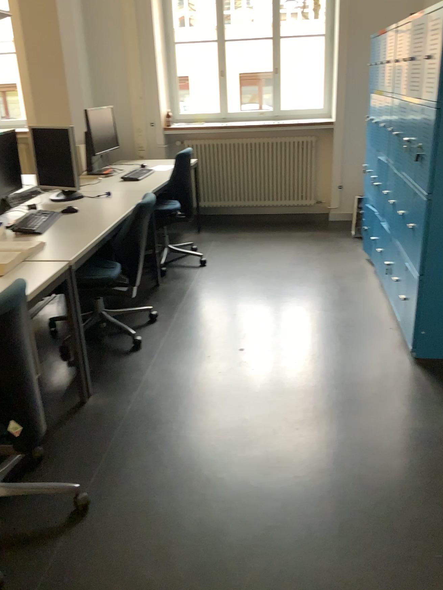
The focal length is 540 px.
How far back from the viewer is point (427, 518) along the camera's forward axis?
1.90 m

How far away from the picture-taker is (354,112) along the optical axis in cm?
488

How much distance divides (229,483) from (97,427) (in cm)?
72

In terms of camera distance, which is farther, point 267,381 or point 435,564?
point 267,381

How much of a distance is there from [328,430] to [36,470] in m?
1.24

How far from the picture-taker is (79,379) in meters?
2.75

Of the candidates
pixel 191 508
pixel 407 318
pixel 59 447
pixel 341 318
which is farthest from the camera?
pixel 341 318

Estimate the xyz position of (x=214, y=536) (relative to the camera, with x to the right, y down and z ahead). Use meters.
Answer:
(-0.02, 0.83, 1.87)

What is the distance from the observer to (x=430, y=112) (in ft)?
7.75

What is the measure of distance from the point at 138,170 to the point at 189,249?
2.63 feet

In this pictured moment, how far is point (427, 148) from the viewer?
93.0 inches

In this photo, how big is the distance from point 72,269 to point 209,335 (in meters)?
1.04

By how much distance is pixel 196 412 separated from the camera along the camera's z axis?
2572 mm

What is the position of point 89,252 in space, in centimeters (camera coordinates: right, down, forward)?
(-67, -22, 278)

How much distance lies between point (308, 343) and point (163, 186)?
2.17 metres

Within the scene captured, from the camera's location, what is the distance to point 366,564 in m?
1.73

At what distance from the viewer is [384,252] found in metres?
3.40

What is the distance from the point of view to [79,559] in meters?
1.81

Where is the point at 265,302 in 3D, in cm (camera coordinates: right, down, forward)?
(30, 5, 375)

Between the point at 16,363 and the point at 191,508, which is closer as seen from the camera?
the point at 16,363

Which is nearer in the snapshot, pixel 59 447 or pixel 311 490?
pixel 311 490

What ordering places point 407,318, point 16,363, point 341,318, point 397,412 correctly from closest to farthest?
point 16,363 → point 397,412 → point 407,318 → point 341,318

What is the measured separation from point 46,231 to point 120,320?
85cm
